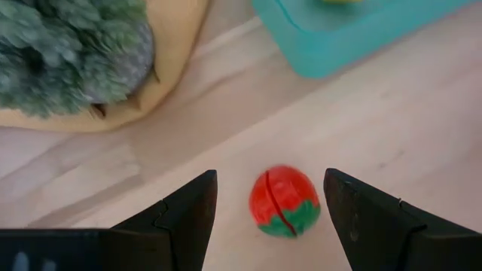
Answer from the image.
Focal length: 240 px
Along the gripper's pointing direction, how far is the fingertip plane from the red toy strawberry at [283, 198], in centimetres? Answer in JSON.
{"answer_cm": 3.0}
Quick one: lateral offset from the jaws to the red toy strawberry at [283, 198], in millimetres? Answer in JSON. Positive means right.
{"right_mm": 14}
